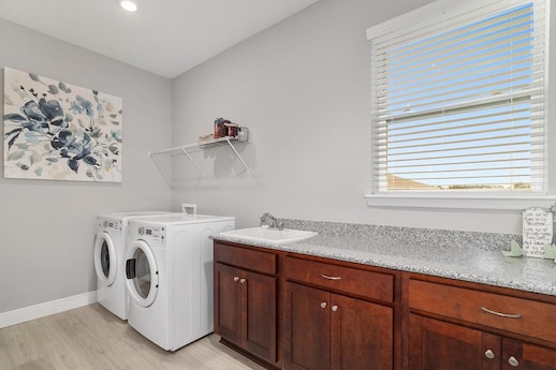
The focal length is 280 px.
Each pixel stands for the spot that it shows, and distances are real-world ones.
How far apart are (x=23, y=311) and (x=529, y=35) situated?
414 cm

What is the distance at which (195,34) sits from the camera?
2.71 meters

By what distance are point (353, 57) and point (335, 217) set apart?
3.83ft

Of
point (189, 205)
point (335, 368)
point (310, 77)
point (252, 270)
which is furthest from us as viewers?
point (189, 205)

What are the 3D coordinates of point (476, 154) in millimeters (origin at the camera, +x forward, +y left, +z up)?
(1644, -1115, 164)

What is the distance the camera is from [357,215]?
2009 mm

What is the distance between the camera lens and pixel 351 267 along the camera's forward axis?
1.41 meters

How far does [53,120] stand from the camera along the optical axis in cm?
261

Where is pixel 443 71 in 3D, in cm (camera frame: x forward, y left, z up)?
(175, -99, 67)

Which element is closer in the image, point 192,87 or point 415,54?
point 415,54

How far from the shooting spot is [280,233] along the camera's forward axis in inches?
90.3

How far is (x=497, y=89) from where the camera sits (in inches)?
62.3

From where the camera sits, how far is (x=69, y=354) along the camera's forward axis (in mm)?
1904

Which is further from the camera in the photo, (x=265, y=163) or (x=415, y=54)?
(x=265, y=163)

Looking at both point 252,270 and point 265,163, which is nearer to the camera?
point 252,270

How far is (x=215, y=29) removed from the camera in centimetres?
264

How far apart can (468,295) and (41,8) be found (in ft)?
11.5

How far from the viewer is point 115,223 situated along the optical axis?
2484 mm

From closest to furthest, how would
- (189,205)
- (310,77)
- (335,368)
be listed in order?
(335,368) → (310,77) → (189,205)

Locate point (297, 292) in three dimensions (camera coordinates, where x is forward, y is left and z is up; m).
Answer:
(1.60, -0.11, -0.63)

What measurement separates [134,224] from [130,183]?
1.14m

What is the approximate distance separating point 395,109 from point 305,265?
119cm

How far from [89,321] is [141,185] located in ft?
5.03
